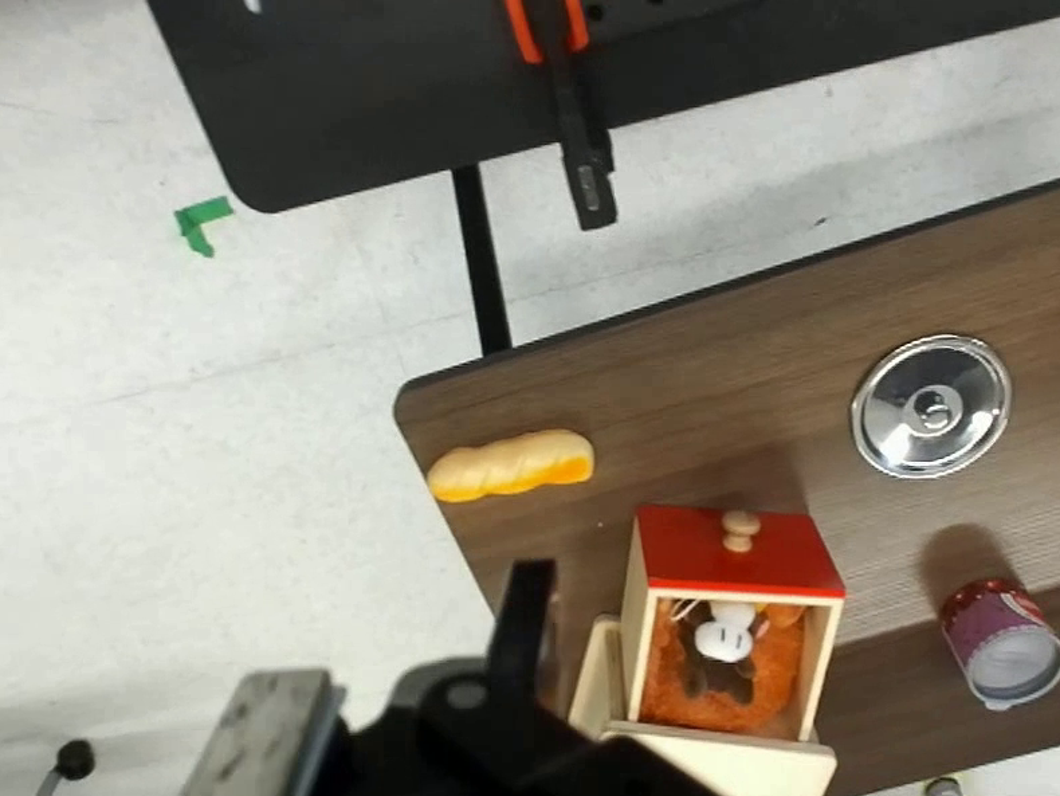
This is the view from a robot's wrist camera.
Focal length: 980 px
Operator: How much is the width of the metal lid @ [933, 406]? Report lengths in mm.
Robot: 95
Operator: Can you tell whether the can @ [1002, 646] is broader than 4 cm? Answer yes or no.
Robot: yes
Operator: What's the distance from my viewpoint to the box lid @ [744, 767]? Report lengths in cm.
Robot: 60.9
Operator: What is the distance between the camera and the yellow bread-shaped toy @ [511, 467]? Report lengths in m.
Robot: 0.593
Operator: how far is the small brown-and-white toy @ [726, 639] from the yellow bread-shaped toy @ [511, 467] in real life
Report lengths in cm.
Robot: 16.8
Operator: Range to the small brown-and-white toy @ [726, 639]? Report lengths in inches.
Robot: 23.8
